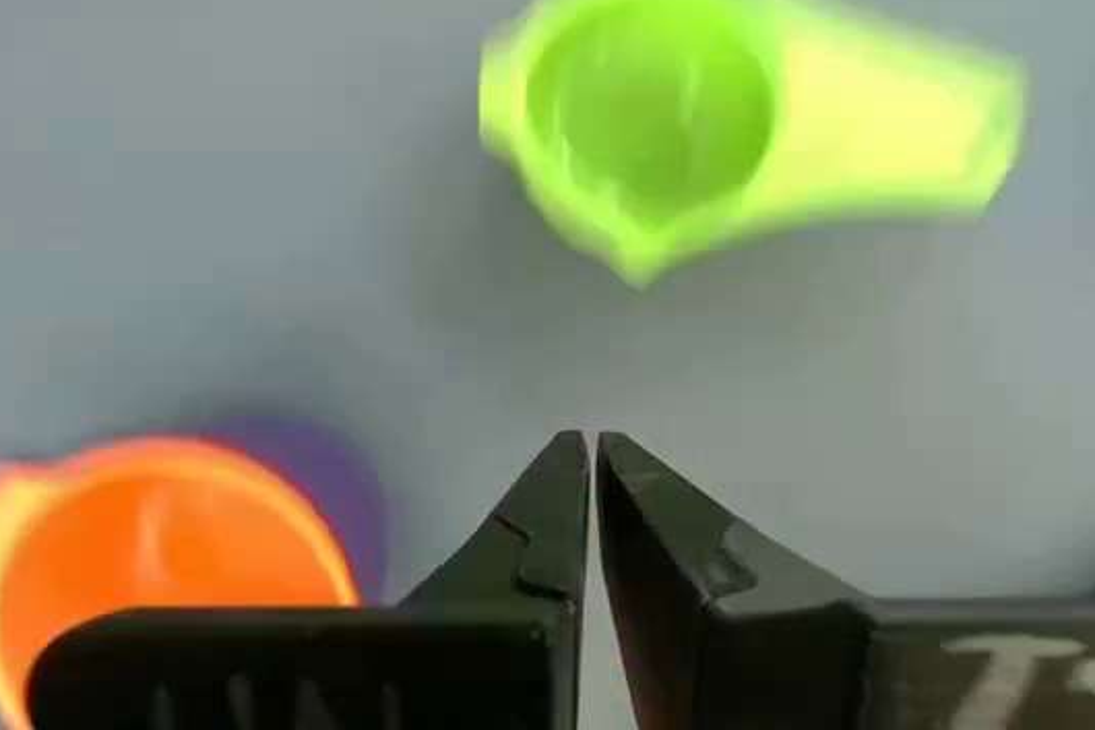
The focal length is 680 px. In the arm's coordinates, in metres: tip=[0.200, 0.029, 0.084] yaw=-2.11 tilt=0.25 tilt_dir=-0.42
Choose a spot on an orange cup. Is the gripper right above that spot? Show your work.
Orange cup: at (155, 522)
Going straight down, the gripper lands at: (586, 386)
Error right in the image ≈ -0.107 m
Error up in the image ≈ -0.028 m
Image right, in the arm's axes = (cos(yaw), sin(yaw)) = (cos(-2.11), sin(-2.11)) = (-0.513, -0.858)
Image up, in the arm's axes = (-sin(yaw), cos(yaw)) = (0.858, -0.513)
Move = error right × image right + error up × image up = -0.107 × (-0.513, -0.858) + (-0.028) × (0.858, -0.513) = (0.031, 0.106) m
New position = tip + move = (0.200, 0.029) + (0.031, 0.106) = (0.231, 0.135) m
Distance to move = √(0.031² + 0.106²) = 0.110 m
Lined up (within 0.02 m)? 0.110 ≥ 0.02, so no
